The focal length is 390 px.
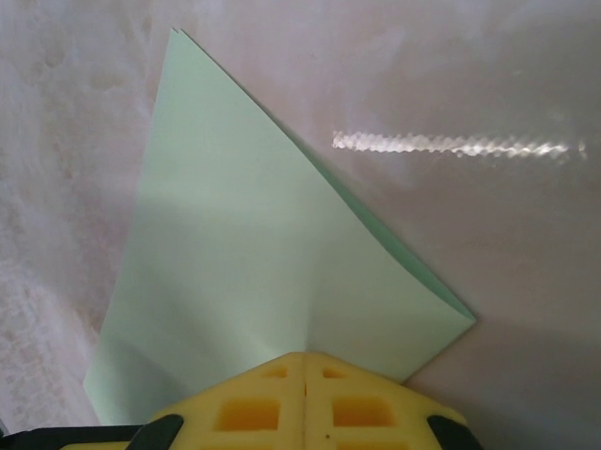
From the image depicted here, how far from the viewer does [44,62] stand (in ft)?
0.505

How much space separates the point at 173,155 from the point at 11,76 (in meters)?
0.131

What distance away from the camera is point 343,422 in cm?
7.1

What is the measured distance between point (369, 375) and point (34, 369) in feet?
1.054

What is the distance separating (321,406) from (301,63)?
0.206 ft

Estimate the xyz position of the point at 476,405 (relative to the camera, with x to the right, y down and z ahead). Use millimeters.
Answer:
(31, 32, 67)

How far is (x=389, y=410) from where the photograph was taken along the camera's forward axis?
0.220 ft

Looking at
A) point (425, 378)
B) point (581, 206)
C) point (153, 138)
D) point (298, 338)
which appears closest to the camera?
point (581, 206)

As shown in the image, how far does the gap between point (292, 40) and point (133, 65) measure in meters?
0.061

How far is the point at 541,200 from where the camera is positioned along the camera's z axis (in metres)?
0.054

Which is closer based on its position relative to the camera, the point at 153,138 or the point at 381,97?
the point at 381,97

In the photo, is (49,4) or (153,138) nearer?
(153,138)

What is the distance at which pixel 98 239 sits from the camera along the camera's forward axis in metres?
0.158

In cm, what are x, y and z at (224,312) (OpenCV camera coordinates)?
(-2.2, 2.5, 11.1)

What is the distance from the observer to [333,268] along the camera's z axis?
81 mm

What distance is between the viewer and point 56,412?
0.281 metres

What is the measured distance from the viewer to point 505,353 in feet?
0.203

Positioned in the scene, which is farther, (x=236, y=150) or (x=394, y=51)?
(x=236, y=150)

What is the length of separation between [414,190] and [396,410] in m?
0.037

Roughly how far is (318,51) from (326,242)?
0.037 meters

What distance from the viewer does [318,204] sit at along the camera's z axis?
0.080 metres

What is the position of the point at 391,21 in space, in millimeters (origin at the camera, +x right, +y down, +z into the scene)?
(15, -33, 62)

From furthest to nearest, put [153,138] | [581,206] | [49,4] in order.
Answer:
1. [49,4]
2. [153,138]
3. [581,206]
